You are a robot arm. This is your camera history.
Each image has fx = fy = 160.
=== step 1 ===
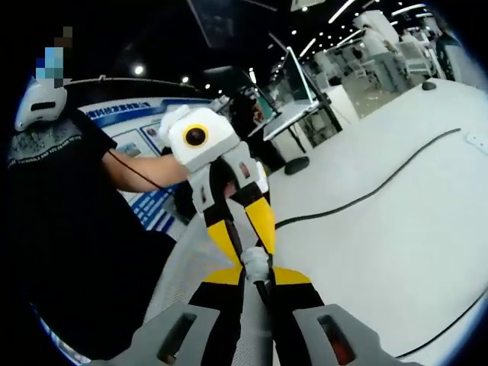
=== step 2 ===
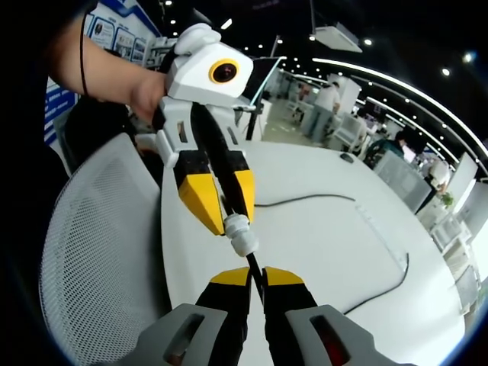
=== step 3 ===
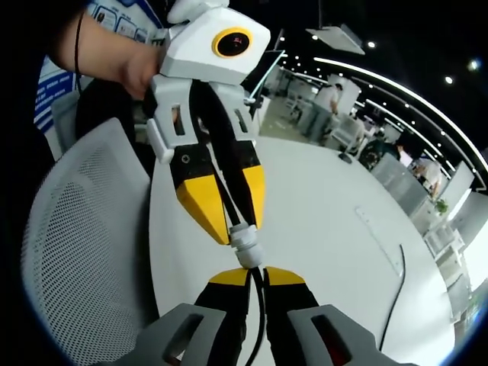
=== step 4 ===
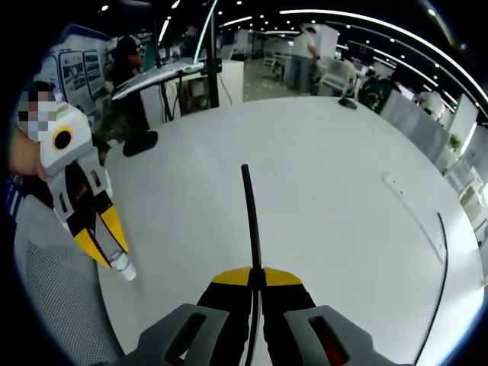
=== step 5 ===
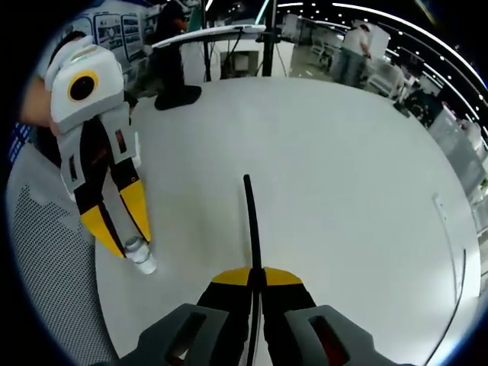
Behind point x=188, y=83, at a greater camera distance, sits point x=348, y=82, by 88 centimeters.
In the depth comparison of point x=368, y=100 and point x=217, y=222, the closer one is point x=217, y=222.
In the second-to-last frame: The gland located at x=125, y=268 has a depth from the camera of 10 centimeters.
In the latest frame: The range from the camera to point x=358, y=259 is 13 centimeters.
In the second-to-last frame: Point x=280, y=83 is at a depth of 318 centimeters.
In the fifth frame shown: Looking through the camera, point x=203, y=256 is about 13 centimeters away.
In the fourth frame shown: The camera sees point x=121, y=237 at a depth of 12 centimeters.
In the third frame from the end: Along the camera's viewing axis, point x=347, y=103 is 396 centimeters out.
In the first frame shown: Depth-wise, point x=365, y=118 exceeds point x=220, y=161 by 31 centimeters.
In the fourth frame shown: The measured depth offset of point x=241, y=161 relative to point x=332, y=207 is 6 centimeters.
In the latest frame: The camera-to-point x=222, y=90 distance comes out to 29 centimeters.
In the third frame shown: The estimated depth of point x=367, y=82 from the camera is 317 centimeters.
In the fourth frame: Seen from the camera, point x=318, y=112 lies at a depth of 47 centimeters.
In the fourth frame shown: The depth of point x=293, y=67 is 250 centimeters.
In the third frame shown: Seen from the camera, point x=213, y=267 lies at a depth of 22 centimeters.
